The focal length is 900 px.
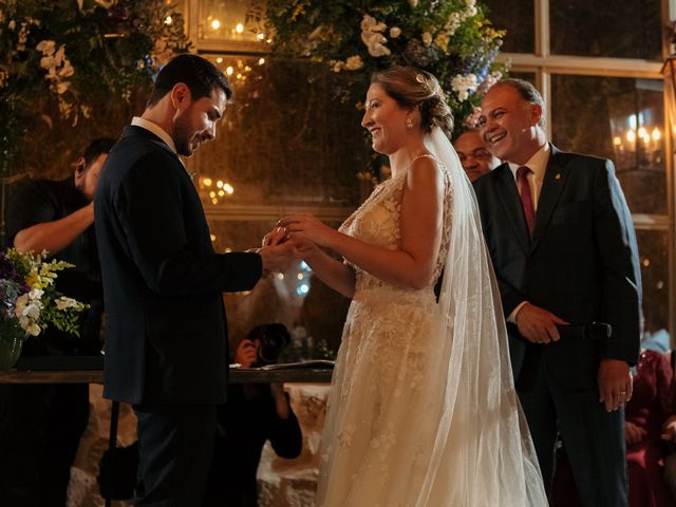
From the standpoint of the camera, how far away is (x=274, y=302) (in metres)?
4.51

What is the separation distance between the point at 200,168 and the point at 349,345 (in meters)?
1.84

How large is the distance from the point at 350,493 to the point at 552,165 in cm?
139

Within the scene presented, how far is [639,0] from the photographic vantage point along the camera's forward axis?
16.3 feet

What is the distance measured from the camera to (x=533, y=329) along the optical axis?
10.0ft

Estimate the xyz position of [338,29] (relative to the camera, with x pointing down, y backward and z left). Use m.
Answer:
(-1.04, -4.18, 0.00)

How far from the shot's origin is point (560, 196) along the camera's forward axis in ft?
10.5

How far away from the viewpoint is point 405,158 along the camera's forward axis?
3.10 meters

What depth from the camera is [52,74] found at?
396 centimetres

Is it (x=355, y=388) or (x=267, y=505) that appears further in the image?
(x=267, y=505)

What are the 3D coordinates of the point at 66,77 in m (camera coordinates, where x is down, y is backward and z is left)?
(-0.79, -4.02, 1.22)

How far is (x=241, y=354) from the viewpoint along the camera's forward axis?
3.97 meters

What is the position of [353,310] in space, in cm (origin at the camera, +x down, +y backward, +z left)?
(19, -309, -5)

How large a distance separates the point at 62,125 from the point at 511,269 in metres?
2.35

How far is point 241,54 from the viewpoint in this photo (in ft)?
15.1

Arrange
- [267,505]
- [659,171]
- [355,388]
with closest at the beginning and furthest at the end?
[355,388] < [267,505] < [659,171]

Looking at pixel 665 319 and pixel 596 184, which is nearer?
pixel 596 184

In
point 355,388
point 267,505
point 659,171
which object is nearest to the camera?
point 355,388

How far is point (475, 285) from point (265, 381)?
0.84m

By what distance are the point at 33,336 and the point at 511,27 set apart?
296 centimetres

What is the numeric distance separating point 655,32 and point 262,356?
2.88m

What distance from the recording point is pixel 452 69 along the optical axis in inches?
164

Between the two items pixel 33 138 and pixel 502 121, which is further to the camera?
pixel 33 138
